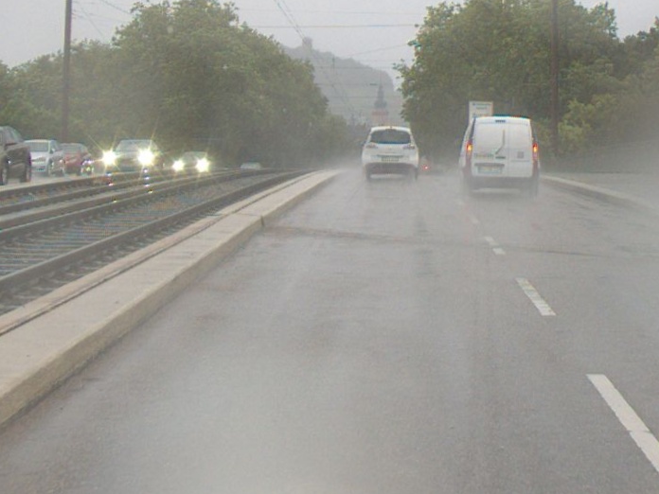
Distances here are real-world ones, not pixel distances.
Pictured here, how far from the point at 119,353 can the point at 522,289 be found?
5141mm

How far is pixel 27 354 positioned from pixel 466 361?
2770mm

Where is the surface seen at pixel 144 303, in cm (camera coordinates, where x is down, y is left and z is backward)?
(40, 141, -1191)

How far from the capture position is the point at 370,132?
4765 centimetres

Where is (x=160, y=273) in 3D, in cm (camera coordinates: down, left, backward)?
(22, 152, -1403)

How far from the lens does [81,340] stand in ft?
32.2

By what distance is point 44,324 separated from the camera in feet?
34.1

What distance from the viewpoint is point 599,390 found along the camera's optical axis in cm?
884

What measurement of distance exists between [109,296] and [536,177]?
2248 centimetres

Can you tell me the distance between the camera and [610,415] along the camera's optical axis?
26.7 ft

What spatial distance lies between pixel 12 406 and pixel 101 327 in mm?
2434

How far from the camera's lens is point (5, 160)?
41.8m

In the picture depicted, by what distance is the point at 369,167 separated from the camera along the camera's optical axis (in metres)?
47.4

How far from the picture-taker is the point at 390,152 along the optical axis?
47306mm

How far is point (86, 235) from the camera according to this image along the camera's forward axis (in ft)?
69.6

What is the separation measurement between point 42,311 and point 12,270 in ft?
16.2

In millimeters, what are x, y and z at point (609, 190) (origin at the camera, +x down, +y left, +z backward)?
(-1241, -6478, -35059)
